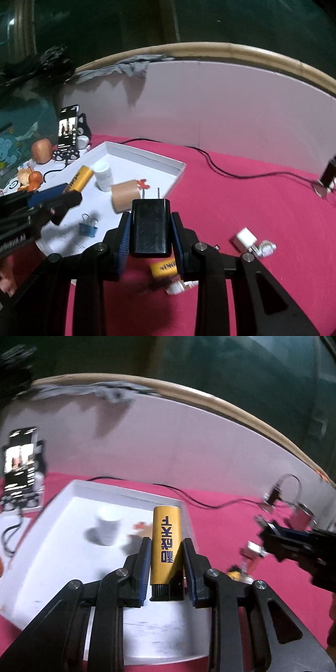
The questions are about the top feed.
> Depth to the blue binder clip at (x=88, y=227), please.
Approx. 25.2 cm
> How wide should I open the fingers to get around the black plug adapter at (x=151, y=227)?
Approx. 2.7 cm
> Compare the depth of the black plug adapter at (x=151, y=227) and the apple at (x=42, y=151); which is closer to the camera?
The black plug adapter
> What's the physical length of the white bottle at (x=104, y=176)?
Approx. 7.0 cm
